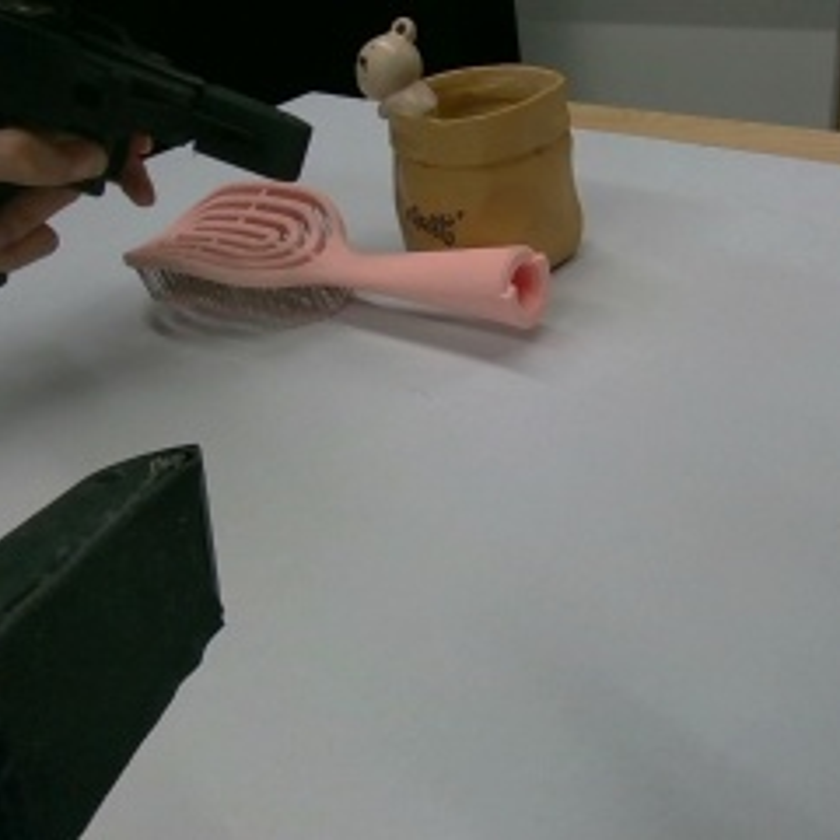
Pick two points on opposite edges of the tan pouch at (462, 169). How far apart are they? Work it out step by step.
Physical size ≈ 7.3 cm
Endpoints: (397, 175), (572, 161)
Size in the image = √((572 − 397)² + (175 − 161)²) = 176 px
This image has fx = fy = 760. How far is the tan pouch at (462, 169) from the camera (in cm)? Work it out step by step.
Distance = focal length × physical size / size in the image = 760 × 7.3 / 176 = 31.5 cm
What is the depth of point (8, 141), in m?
0.258
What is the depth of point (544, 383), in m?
0.276
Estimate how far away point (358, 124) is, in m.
0.584
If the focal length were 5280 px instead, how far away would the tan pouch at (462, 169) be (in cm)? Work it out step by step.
Distance = focal length × physical size / size in the image = 5280 × 7.3 / 176 = 219.0 cm
